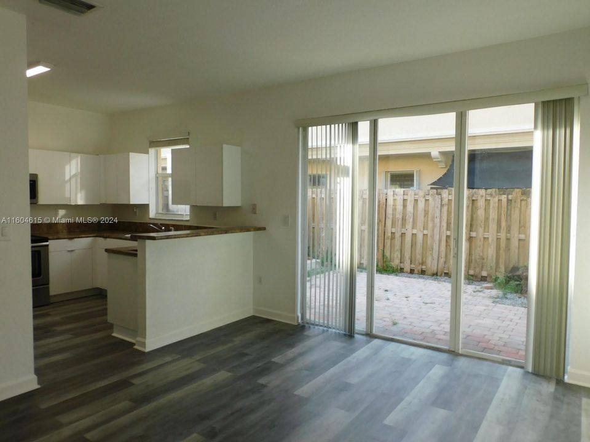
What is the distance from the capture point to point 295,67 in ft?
13.1

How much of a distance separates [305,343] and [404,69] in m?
2.71

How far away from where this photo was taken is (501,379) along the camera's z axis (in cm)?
321

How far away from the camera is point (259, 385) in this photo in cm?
308

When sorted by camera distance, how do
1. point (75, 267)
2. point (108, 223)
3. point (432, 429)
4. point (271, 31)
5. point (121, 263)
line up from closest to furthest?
point (432, 429) → point (271, 31) → point (121, 263) → point (75, 267) → point (108, 223)

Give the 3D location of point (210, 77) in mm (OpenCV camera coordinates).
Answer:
(-874, -1490, 4340)

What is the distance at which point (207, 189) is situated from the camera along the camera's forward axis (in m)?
4.94

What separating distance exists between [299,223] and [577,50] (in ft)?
9.25

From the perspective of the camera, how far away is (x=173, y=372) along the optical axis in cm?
331

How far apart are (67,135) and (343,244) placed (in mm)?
4426

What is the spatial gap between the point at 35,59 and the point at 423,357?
438 cm

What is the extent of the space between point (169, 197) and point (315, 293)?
2849mm

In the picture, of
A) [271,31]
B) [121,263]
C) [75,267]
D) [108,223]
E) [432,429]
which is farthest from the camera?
[108,223]

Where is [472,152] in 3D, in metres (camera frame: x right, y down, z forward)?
(1.53, -0.59, 3.62)

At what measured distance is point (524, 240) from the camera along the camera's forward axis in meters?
3.44

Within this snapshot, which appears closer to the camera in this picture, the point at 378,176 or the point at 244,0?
the point at 244,0

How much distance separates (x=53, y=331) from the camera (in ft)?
13.9

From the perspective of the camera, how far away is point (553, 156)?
3.21 meters

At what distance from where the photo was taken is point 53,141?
5.89 meters

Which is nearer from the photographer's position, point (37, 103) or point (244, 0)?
point (244, 0)

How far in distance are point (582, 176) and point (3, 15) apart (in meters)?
4.19

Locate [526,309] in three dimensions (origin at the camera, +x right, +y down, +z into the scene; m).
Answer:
(1.90, 0.72, 3.44)

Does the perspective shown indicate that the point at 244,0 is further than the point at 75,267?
No
